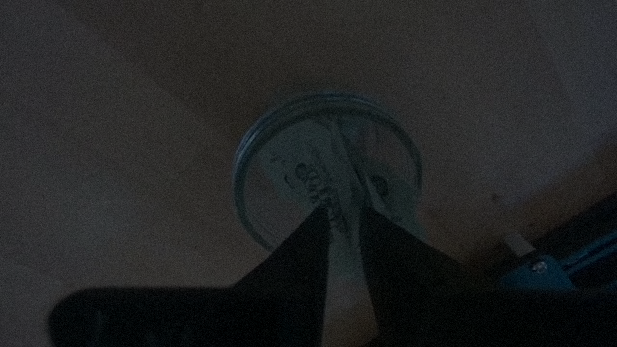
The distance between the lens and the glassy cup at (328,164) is 10.9 centimetres.
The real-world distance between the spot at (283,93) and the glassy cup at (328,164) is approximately 5.0 centimetres.
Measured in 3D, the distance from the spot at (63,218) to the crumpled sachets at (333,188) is 14.7 centimetres.
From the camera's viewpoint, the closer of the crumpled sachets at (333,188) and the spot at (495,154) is the crumpled sachets at (333,188).
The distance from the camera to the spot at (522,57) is 14.6 centimetres.
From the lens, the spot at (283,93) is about 14.2 centimetres away.
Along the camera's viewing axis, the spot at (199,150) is 15.1 centimetres out.
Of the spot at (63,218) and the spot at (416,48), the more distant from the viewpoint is the spot at (63,218).
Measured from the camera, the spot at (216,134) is 14.8 centimetres away.
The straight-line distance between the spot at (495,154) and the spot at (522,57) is 5.2 centimetres.
